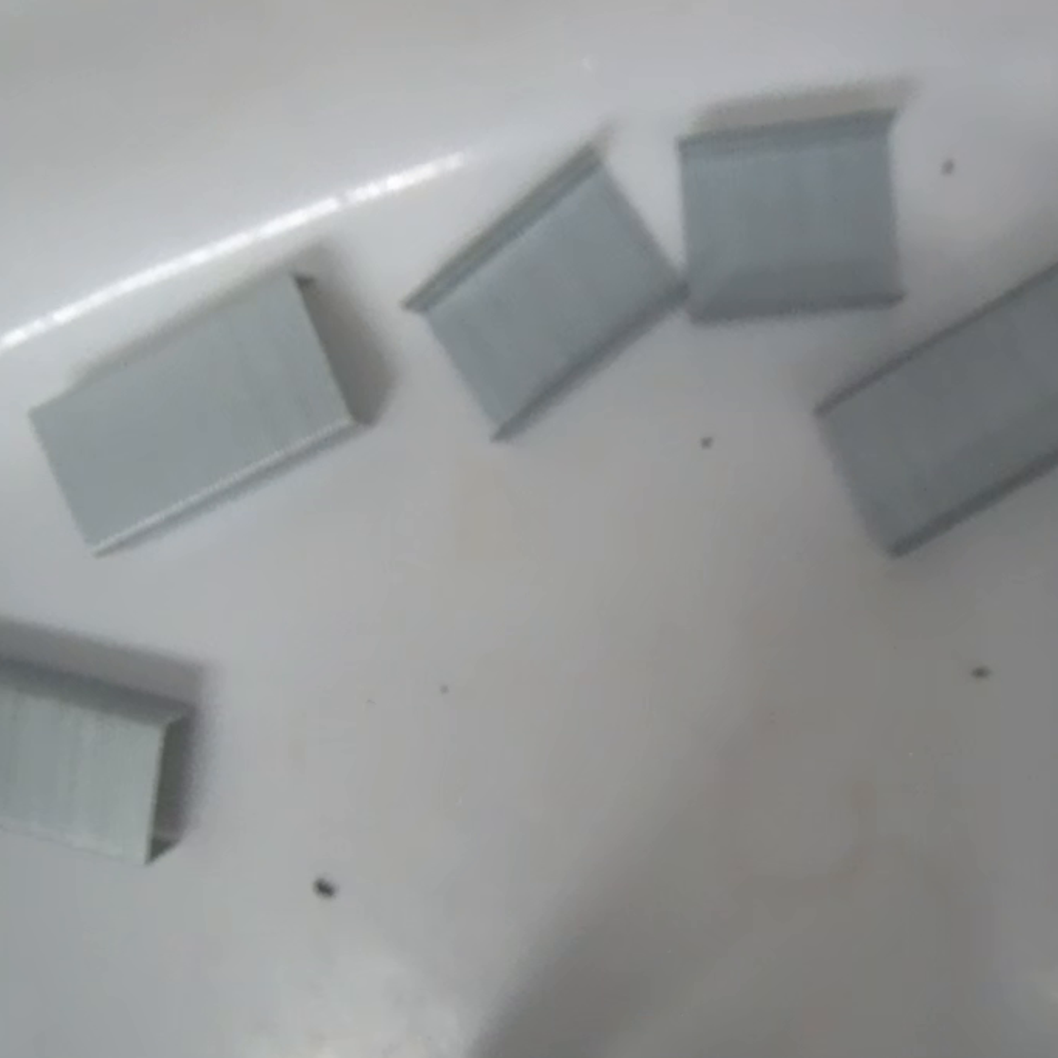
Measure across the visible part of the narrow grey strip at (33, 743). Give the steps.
Physical size ≈ 1.4 cm
Edges: (12, 829), (52, 669)
Size in pixels = √((52 - 12)² + (829 - 669)²) = 165 px
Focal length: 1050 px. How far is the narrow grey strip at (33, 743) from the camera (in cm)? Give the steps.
Depth = focal length · physical size / size in pixels = 1050 · 1.4 / 165 = 8.9 cm
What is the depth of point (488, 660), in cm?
9.1
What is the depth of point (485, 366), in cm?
8.6
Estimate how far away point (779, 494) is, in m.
0.09
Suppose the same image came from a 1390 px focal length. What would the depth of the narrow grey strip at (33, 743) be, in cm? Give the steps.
Depth = focal length · physical size / size in pixels = 1390 · 1.4 / 165 = 11.8 cm
